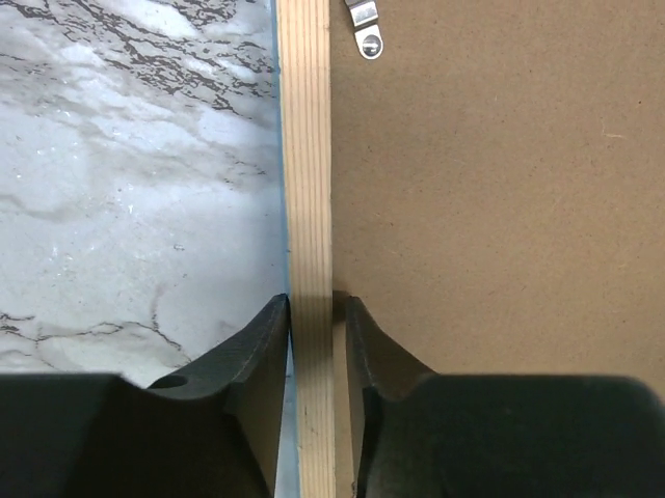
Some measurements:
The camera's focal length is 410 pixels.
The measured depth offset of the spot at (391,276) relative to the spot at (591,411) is twelve centimetres.
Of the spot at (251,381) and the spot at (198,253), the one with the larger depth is the spot at (198,253).
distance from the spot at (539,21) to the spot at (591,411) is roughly fourteen centimetres
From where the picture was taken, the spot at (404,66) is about thirteen centimetres away.
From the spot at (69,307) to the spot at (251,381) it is ten centimetres.
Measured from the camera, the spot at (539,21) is thirteen centimetres away.
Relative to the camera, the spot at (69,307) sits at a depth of fourteen centimetres.
